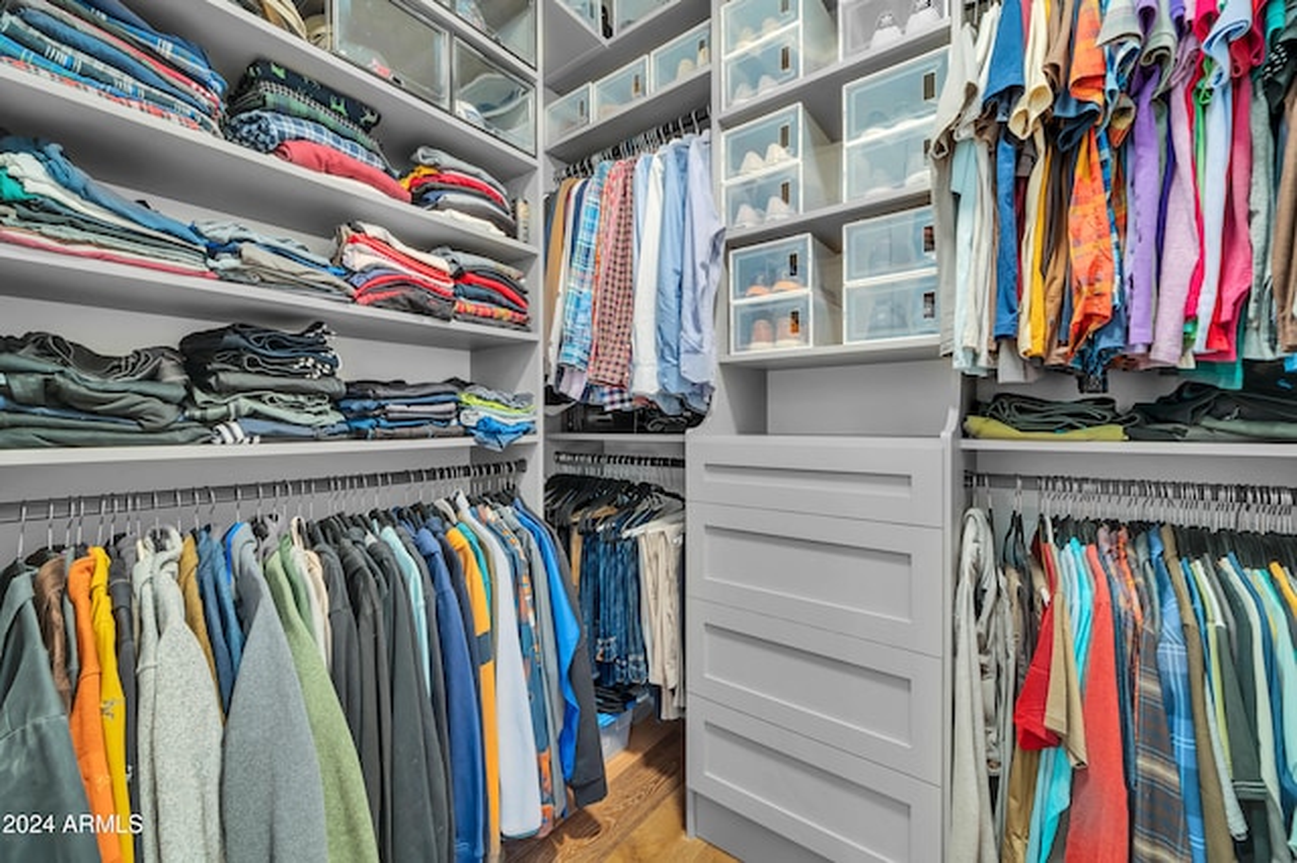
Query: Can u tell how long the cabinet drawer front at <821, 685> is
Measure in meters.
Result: 0.62 meters
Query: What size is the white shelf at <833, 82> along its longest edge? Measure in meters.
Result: 0.60 meters
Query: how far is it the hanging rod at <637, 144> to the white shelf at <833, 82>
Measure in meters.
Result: 0.68 meters
